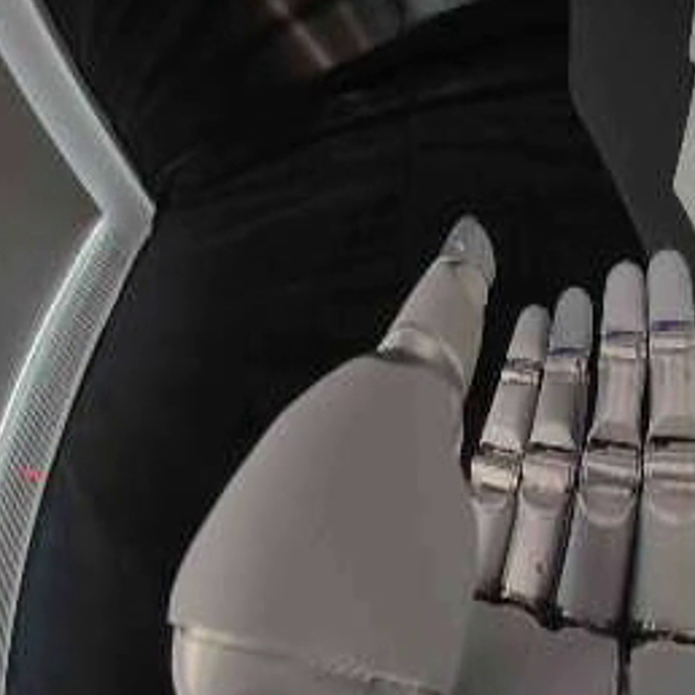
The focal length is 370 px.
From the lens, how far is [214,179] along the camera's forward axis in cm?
161.1

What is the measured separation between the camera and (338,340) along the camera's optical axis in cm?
86.3

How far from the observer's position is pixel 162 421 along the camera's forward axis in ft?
3.326

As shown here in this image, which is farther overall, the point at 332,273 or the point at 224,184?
the point at 224,184

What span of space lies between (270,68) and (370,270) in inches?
34.56

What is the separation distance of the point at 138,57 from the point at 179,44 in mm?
212

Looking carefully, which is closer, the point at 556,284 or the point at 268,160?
the point at 556,284

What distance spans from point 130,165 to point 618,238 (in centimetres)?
199.1

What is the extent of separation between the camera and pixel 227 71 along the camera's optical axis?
130.8cm

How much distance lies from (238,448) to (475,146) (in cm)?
94.6

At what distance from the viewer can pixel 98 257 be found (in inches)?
58.31

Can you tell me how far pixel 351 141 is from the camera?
50.74 inches

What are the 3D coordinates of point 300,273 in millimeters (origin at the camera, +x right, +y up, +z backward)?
(-135, 168, -1036)

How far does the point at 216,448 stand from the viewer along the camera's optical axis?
2.864 feet

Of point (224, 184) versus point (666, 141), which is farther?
point (224, 184)

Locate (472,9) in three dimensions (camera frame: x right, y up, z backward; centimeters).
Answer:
(37.4, 93.4, -100.4)

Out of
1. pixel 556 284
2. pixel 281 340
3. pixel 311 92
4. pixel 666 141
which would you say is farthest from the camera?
pixel 311 92

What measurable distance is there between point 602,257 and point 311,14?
114.7cm

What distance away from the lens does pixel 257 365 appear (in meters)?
0.941

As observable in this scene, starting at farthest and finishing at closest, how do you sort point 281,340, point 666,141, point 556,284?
1. point 281,340
2. point 556,284
3. point 666,141

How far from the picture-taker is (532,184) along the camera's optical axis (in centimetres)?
85.2

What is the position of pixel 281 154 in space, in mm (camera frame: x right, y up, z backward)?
(-288, 637, -1456)

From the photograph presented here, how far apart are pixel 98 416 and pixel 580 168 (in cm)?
169.5
